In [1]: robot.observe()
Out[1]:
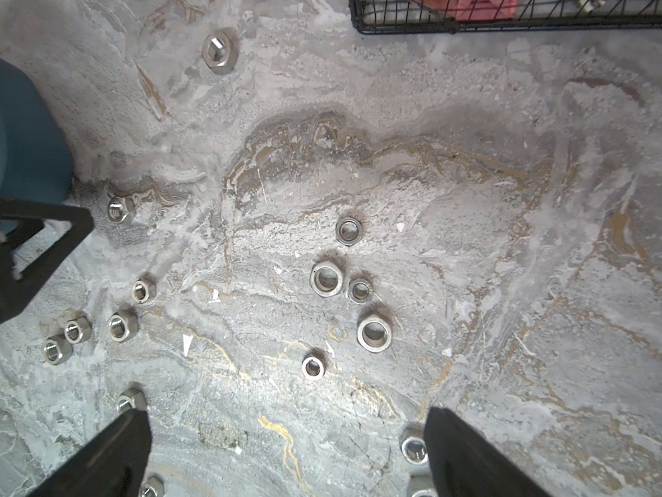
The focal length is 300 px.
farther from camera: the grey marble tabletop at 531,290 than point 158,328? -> No
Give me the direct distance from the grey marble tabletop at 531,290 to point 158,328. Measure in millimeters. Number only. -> 290
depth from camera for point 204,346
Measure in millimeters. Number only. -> 248
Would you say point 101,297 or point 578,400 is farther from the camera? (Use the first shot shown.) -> point 101,297
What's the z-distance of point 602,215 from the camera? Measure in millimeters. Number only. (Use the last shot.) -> 207
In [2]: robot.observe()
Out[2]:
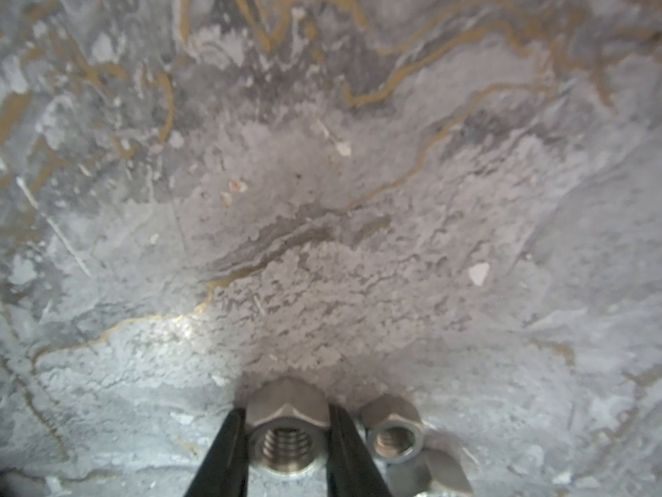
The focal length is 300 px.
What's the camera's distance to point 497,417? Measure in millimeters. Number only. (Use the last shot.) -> 102
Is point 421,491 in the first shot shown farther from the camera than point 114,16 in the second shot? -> Yes
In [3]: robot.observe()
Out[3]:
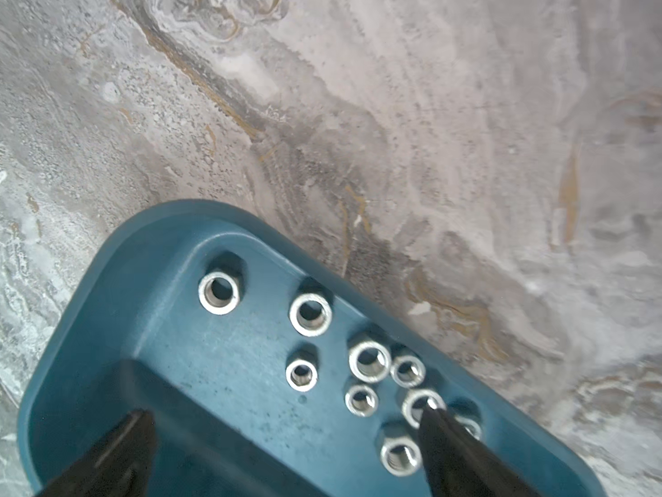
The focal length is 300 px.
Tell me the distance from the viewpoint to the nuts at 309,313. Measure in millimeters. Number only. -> 183
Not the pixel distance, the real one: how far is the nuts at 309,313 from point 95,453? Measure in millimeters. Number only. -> 125
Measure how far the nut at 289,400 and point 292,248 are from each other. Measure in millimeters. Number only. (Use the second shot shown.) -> 40
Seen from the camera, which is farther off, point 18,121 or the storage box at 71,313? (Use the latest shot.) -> point 18,121
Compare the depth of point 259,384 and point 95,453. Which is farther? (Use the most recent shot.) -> point 259,384
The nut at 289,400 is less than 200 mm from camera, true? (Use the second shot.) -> Yes
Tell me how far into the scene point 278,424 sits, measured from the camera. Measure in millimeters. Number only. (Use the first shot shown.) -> 242
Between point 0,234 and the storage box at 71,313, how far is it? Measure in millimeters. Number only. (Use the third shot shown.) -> 121
